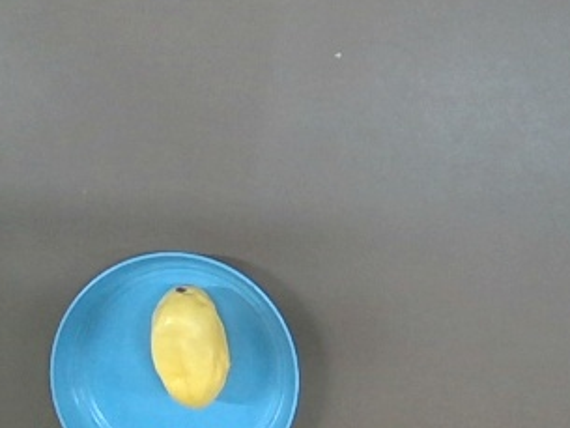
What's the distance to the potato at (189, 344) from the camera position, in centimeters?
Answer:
It's 52.7 cm away.
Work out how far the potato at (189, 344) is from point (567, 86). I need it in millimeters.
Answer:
approx 345 mm
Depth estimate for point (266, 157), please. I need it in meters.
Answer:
It's about 0.575 m away.
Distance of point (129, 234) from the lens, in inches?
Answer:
Maybe 23.3 in.
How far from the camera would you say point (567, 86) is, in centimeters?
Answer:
Looks like 54.3 cm.
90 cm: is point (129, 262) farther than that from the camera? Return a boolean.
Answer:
false
